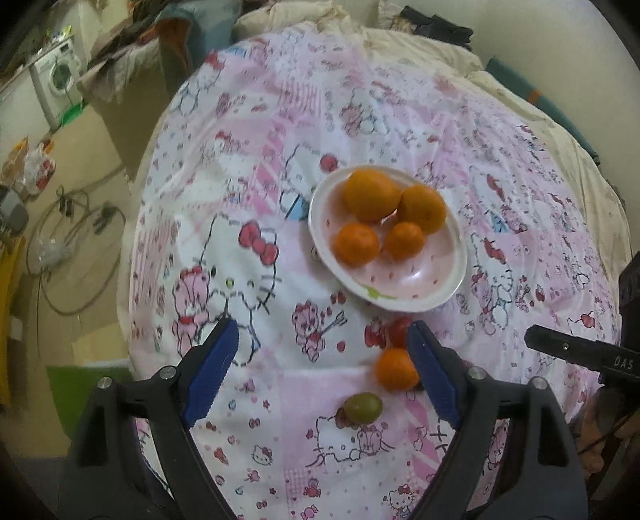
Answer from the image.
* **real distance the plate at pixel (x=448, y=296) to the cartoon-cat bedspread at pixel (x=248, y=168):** 26.4 centimeters
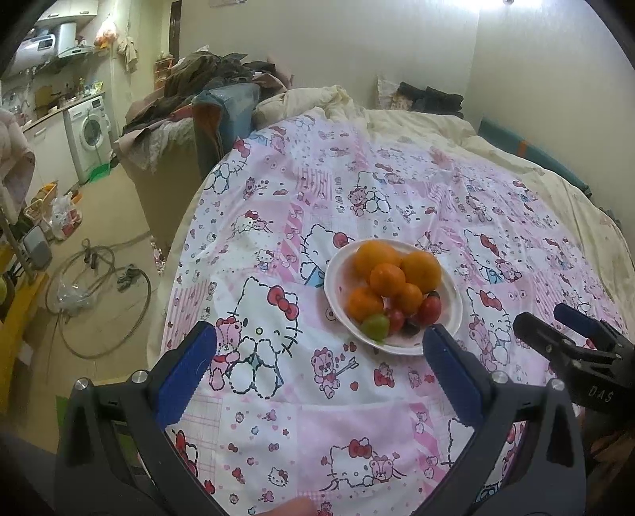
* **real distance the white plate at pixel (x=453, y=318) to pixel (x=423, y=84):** 173.6 centimeters
